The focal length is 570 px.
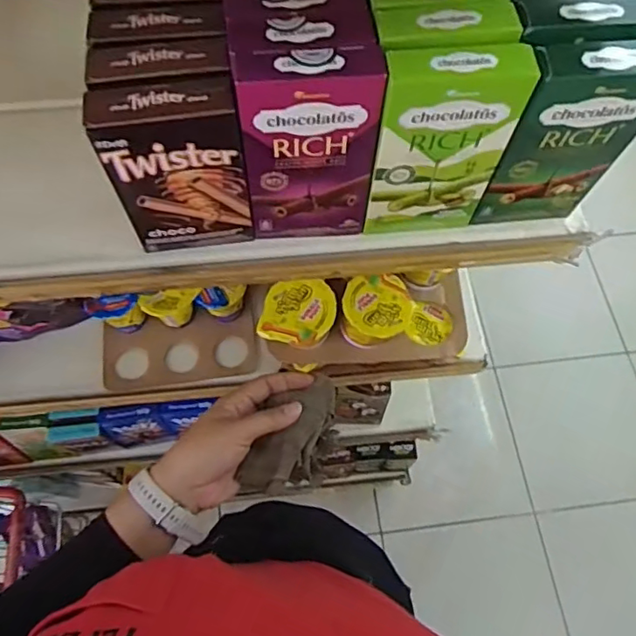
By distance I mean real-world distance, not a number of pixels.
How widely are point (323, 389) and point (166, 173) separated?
257 mm

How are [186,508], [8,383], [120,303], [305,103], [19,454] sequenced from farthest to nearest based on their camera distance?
[19,454] > [8,383] > [120,303] > [186,508] > [305,103]

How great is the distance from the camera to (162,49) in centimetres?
35.1

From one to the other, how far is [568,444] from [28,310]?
4.814ft

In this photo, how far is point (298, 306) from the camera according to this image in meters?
0.617

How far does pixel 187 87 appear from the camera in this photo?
342 mm

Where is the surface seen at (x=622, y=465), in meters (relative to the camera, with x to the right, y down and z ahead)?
(0.803, 0.388, 1.512)

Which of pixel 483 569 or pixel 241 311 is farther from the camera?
pixel 483 569

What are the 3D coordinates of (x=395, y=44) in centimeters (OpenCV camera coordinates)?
(4.5, -15.9, 33.3)

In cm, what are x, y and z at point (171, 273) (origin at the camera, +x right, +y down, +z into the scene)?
(-11.3, -3.5, 44.2)

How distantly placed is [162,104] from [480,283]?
5.179 feet

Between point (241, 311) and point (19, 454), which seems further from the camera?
point (19, 454)

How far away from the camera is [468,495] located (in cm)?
144.8

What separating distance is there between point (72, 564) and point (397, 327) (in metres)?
0.372

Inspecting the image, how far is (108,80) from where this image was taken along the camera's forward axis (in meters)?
0.339

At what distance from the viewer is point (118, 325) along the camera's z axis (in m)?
0.688

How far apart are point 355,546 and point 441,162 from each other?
1.180 feet

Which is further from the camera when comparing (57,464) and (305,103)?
(57,464)

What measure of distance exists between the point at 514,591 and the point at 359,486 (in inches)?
18.01

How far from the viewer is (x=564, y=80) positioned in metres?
0.329

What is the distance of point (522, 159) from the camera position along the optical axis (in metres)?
0.391

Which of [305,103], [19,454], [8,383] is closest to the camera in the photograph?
[305,103]

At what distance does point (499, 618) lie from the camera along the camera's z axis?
1.398 metres
